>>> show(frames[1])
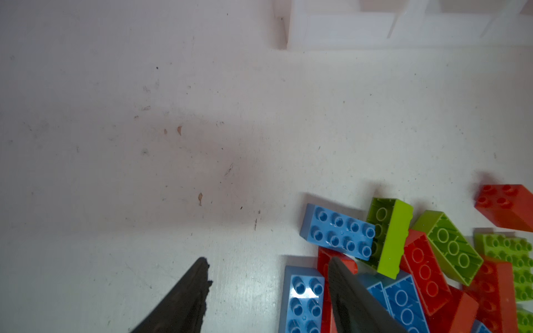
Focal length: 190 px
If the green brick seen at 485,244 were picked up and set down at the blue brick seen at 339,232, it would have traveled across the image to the left.
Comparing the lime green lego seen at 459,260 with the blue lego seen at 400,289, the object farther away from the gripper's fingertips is the lime green lego.
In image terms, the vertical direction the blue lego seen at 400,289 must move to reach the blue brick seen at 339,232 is up.
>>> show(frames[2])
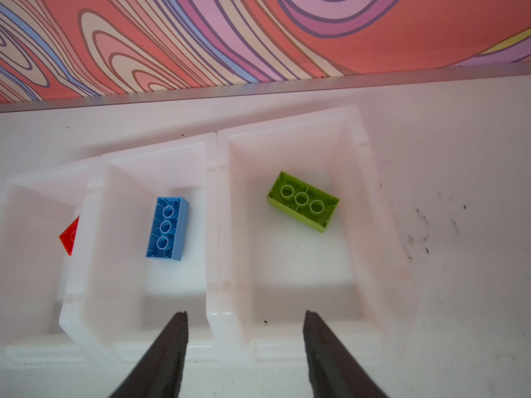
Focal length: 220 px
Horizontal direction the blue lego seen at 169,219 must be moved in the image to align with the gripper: right.
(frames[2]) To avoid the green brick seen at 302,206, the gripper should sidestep left.
